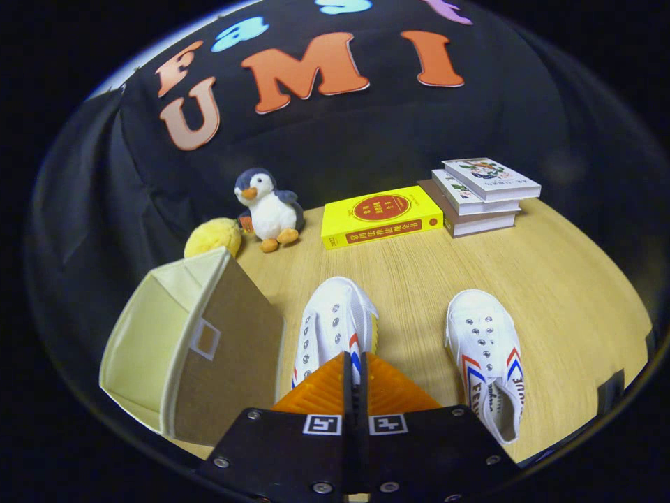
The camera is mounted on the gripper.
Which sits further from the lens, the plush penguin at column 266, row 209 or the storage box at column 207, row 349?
the plush penguin

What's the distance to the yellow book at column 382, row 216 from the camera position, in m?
0.49 m

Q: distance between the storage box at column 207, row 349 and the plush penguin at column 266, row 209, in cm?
43 cm

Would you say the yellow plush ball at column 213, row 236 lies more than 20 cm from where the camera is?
yes

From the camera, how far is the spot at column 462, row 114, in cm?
53 cm

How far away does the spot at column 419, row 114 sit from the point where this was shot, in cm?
56 cm

